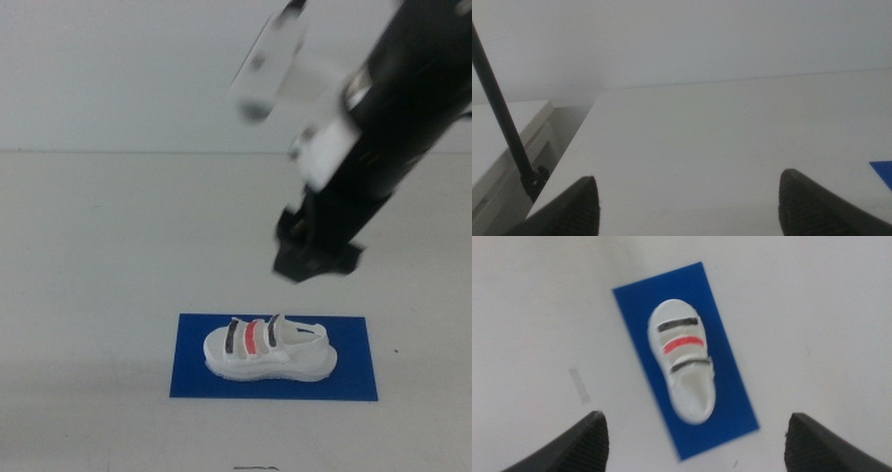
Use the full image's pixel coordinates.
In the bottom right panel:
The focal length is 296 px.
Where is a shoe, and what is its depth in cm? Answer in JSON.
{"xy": [685, 356], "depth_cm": 27.5}
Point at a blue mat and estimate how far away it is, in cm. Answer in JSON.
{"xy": [723, 407], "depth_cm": 31.9}
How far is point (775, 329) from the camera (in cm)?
32.6
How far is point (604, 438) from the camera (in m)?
0.11
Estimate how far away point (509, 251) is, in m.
0.29
